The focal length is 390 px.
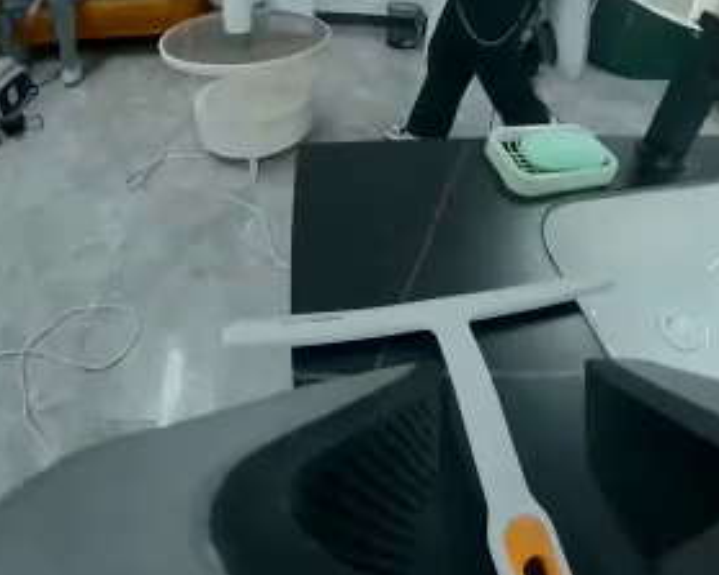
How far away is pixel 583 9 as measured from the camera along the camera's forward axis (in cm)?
87.5

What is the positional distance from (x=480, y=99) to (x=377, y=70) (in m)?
0.630

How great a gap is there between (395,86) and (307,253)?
195.2 centimetres

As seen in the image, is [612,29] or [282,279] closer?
[282,279]

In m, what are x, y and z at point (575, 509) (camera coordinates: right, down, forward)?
(0.098, 0.121, 0.177)

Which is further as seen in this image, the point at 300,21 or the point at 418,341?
the point at 300,21

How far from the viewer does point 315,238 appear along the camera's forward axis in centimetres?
30.6

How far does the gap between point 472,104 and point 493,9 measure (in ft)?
3.240

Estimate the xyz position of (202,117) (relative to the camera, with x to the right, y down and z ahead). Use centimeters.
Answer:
(-61.4, -58.1, 141.4)

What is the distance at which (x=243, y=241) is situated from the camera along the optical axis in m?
1.330

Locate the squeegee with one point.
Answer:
(467, 400)

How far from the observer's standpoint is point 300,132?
151.2 cm

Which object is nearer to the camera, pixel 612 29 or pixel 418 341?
pixel 418 341

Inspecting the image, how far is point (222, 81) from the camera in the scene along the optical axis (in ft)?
4.152

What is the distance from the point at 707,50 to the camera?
0.221 meters

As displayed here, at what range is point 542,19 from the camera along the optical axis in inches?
38.53

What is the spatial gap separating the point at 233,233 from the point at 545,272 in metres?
1.223

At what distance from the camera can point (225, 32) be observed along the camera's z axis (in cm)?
132.8
